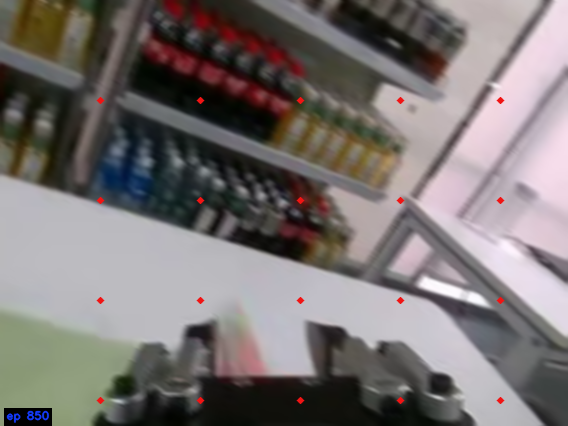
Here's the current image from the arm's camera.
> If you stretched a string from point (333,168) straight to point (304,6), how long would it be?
47 centimeters.
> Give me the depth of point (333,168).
147 centimeters.
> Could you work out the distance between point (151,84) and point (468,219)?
204 centimeters.
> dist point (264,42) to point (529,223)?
220 centimeters.
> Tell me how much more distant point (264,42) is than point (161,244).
86 centimeters.
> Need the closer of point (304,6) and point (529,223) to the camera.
Point (304,6).
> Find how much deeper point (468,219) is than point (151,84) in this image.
152 centimeters.
